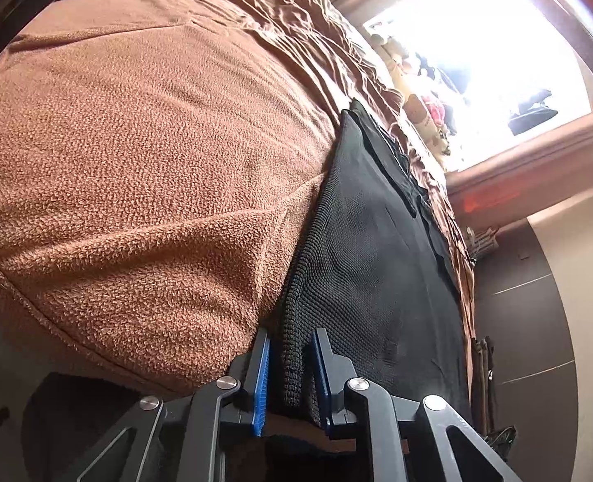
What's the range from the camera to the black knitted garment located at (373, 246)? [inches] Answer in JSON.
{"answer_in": 8.9}
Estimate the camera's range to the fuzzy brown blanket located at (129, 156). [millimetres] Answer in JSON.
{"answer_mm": 85}
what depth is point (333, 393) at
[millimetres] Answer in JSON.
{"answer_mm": 70}
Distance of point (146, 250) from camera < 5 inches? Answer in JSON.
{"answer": true}
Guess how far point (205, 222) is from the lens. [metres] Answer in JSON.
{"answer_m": 0.096}
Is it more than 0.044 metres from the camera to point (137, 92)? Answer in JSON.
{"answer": true}
